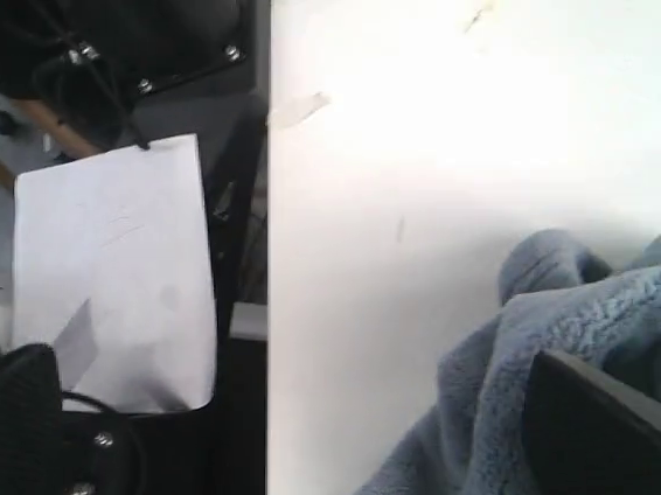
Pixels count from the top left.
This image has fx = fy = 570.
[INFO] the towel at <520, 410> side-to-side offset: right by 1.9 inches
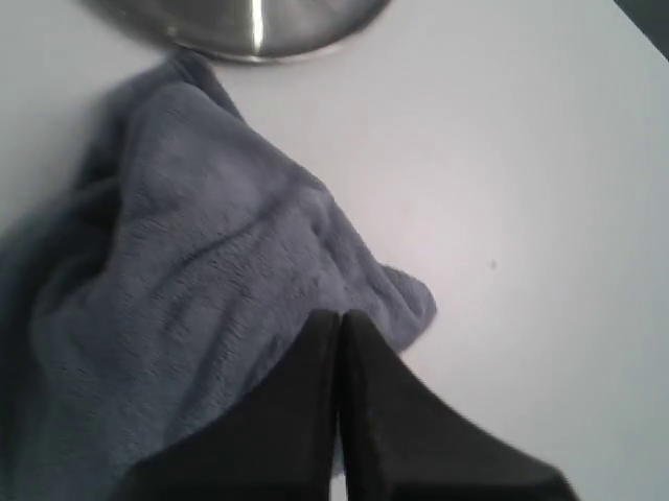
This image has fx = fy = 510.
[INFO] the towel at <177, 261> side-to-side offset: left by 2.6 inches
